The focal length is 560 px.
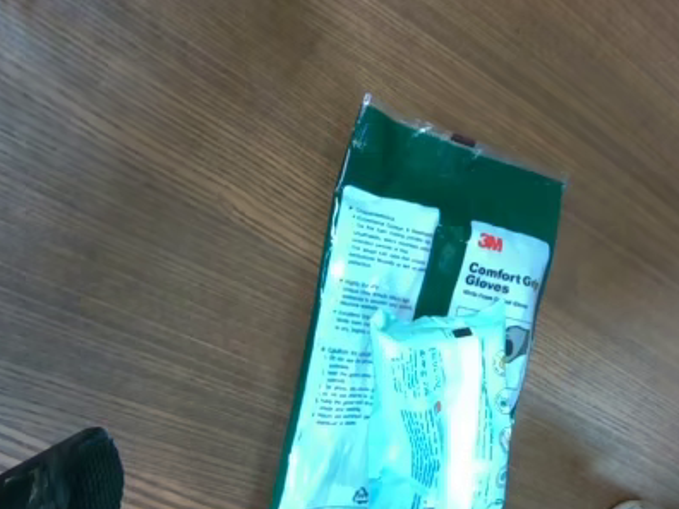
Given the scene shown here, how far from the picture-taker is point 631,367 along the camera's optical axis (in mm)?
341

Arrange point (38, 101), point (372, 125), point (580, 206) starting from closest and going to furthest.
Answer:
point (38, 101)
point (372, 125)
point (580, 206)

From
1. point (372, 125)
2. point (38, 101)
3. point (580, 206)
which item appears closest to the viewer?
point (38, 101)

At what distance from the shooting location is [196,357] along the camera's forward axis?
26.6 centimetres

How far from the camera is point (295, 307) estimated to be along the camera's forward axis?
279 mm

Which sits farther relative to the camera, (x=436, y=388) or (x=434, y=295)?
(x=434, y=295)

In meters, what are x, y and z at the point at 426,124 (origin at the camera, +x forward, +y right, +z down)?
(0.291, 0.046, -0.069)

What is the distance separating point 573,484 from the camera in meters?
0.331

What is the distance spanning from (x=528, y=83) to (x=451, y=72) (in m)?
0.051

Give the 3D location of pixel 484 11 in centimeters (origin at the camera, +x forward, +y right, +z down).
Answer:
(30.4, 8.1, -13.6)

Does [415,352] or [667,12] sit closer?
[415,352]

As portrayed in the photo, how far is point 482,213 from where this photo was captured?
0.293 m

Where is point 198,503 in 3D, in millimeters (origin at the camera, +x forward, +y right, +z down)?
(269, -65, 117)

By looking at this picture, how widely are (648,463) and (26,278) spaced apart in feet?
1.231

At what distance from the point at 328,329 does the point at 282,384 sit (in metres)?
0.038

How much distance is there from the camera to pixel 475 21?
302 millimetres

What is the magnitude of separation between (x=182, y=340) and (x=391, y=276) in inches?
4.01

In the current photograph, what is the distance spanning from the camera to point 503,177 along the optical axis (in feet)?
0.983

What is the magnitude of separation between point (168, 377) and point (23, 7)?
0.166 metres

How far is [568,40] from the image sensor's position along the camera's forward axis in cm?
32.0

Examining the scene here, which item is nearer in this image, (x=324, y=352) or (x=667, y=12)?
(x=324, y=352)

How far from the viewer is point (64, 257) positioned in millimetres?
251

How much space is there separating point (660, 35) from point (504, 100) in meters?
0.132
